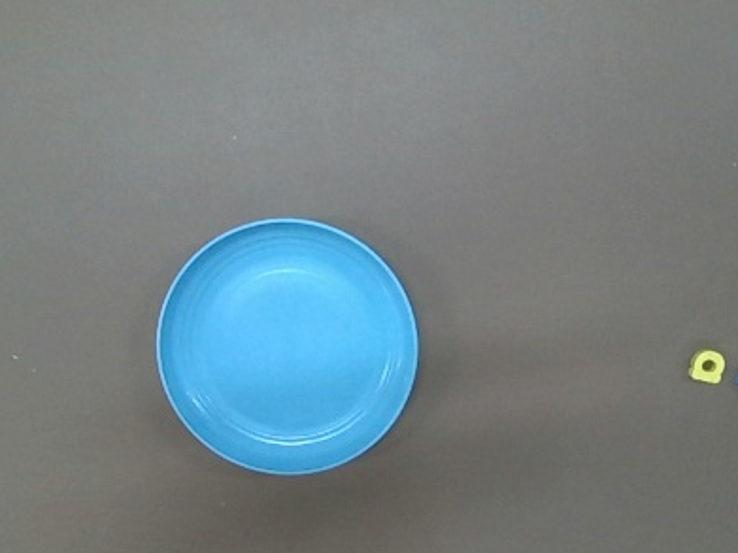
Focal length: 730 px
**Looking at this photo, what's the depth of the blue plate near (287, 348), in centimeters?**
56.9 cm.

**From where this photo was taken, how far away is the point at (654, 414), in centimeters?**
59.1 cm.

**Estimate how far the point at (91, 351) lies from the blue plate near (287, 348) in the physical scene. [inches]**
6.1 in.

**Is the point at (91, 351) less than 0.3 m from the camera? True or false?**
False.

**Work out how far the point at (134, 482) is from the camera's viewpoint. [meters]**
0.582 m.

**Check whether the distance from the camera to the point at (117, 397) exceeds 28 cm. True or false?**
True.

